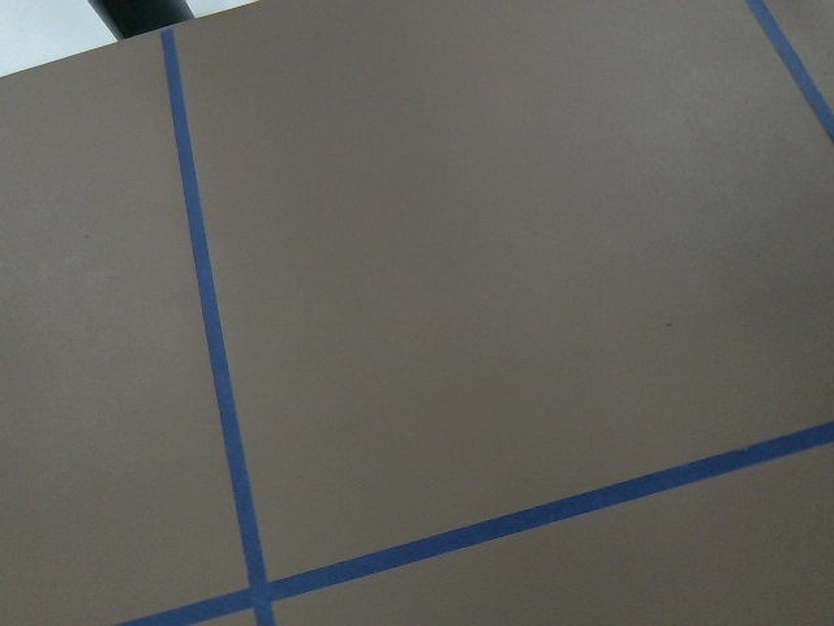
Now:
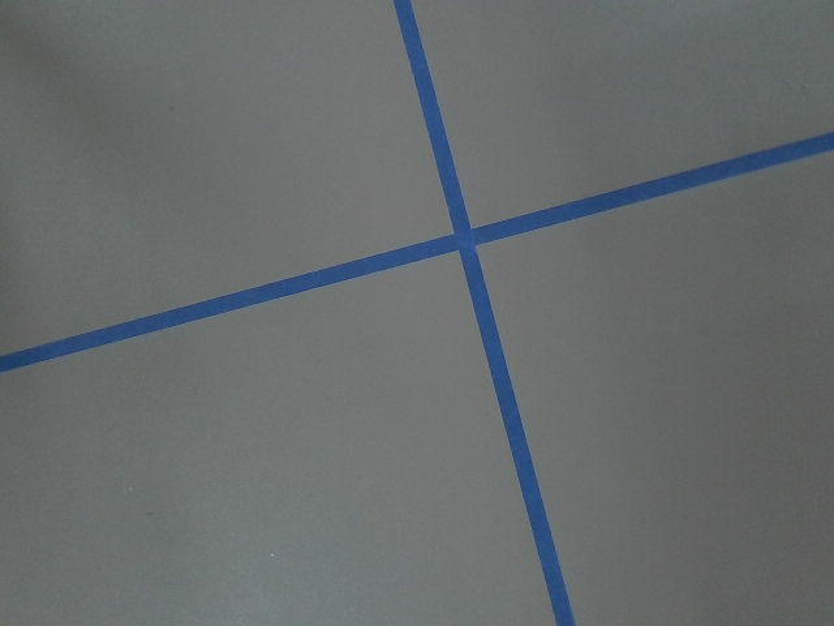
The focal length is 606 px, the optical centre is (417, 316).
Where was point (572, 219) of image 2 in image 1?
[372, 573]
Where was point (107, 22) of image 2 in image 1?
out of view
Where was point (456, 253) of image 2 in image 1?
[251, 611]
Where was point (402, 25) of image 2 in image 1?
[214, 365]
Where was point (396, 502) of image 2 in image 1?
out of view
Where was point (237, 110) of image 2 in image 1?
[48, 447]
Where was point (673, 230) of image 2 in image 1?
[476, 587]
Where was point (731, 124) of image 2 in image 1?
[532, 470]
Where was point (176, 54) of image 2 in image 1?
out of view
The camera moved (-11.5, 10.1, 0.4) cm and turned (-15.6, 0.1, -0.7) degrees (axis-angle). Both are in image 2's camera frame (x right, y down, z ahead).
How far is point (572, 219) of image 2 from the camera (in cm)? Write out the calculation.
Same point in image 1: (372, 573)
Lens distortion: small
With the camera's turn undone = (372, 573) rotated by (15.6, -0.1, 0.7) degrees = (372, 394)
Shift in x = 372 - 572 = -200 px
Pixels from centre = 372 - 417 = -45 px
Depth = (focal length × move right - pixels from centre × move ahead) / shift = (606 × (-11.5) - (-45) × 0.4) / (-200) = (-6969 - (-18)) / (-200) = -6951 / (-200) = 34.8 cm
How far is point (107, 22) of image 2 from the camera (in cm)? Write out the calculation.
Same point in image 1: out of view, so can't triangulate
Estimated depth ≈ 38.0 cm
